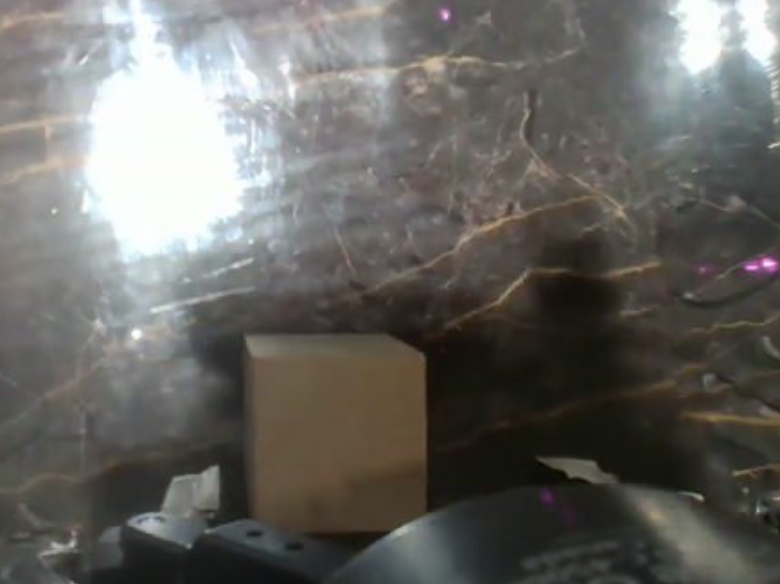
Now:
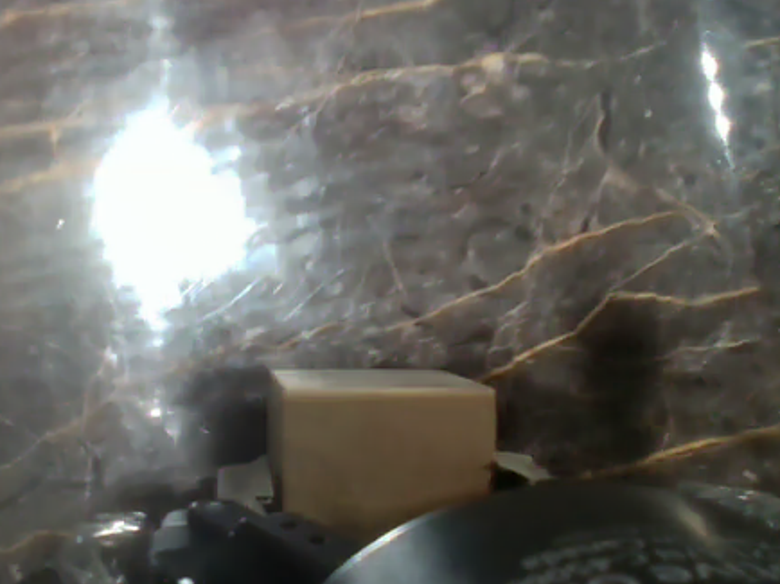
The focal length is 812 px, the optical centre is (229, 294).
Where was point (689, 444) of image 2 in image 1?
[596, 397]
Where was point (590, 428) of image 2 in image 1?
[510, 383]
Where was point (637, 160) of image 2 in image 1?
[557, 152]
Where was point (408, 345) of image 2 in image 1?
[355, 316]
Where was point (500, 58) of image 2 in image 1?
[441, 60]
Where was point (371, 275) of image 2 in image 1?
[324, 255]
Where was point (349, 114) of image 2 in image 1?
[307, 111]
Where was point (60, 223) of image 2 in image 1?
[53, 211]
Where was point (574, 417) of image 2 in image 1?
[497, 374]
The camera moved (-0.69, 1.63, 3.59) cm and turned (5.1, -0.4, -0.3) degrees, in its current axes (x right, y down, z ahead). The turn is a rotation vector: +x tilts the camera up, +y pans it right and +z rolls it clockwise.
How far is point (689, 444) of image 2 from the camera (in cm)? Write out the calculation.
Match in image 1: (596, 397)
Lens distortion: small
Without the rotation = (596, 397) rotated by (-5.1, 0.4, 0.3) degrees = (608, 474)
Disparity in x = 608 - 689 = -81 px
Pixels from centre = 608 - 229 = 379 px
Depth = (focal length * move right - pixels from centre * move ahead) / disparity = (812 * (-0.69) - 379 * 3.59) / (-81) = (-560.28 - 1360.61) / (-81) = -1920.89 / (-81) = 23.7 cm
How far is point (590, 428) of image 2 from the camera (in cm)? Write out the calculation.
Match in image 1: (510, 383)
Lens distortion: small
Without the rotation = (510, 383) rotated by (-5.1, 0.4, 0.3) degrees = (520, 459)
Disparity in x = 520 - 590 = -70 px
Pixels from centre = 520 - 229 = 291 px
Depth = (focal length * move right - pixels from centre * move ahead) / disparity = (812 * (-0.69) - 291 * 3.59) / (-70) = (-560.28 - 1044.69) / (-70) = -1604.97 / (-70) = 22.9 cm
